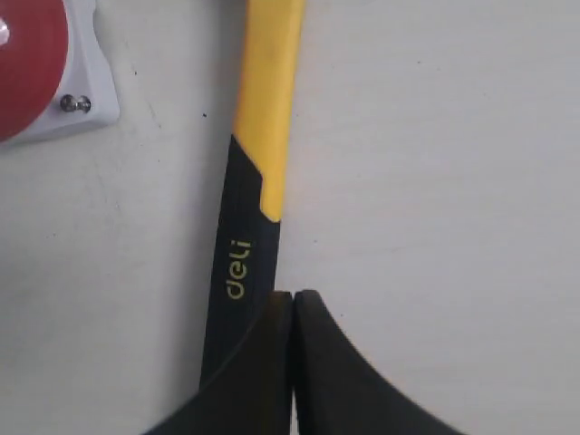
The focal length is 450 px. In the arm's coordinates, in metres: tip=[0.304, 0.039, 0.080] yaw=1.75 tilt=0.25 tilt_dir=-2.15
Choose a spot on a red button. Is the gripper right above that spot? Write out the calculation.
Red button: at (33, 24)
Going straight down, the gripper lands at: (325, 233)
Error right in the picture ≈ -0.117 m
Error up in the picture ≈ 0.088 m
Picture right, in the arm's axes = (cos(yaw), sin(yaw)) = (cos(1.75), sin(1.75)) = (-0.178, 0.984)
Picture up, in the arm's axes = (-sin(yaw), cos(yaw)) = (-0.984, -0.178)
Move = error right × picture right + error up × picture up = -0.117 × (-0.178, 0.984) + 0.088 × (-0.984, -0.178) = (-0.066, -0.131) m
Target = tip + move = (0.304, 0.039) + (-0.066, -0.131) = (0.238, -0.092) m
Distance to move = √((-0.066)² + (-0.131)²) = 0.147 m
Lined up (within 0.02 m)? 0.147 ≥ 0.02, so no
